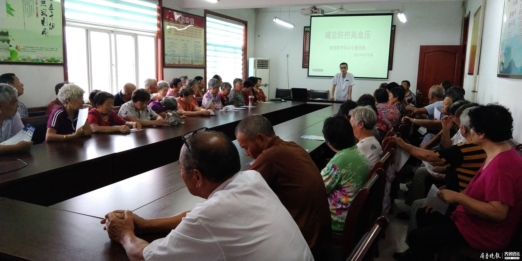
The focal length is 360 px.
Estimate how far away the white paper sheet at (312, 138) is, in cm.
354.5
